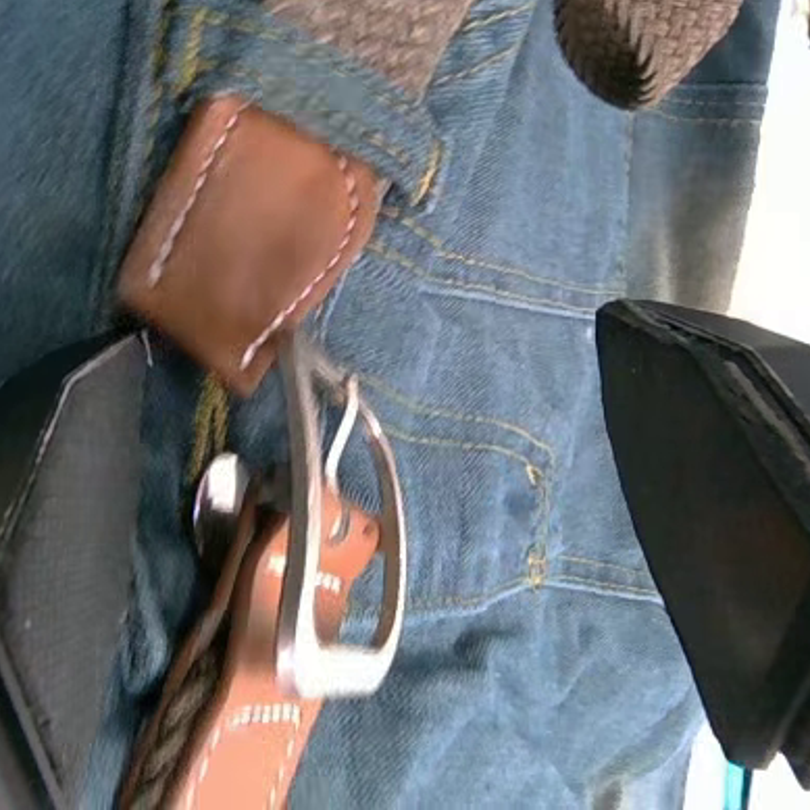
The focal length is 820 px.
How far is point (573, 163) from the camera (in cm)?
21.2
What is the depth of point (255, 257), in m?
0.099
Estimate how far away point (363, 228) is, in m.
0.103
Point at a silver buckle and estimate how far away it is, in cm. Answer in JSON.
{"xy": [313, 669], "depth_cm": 8.7}
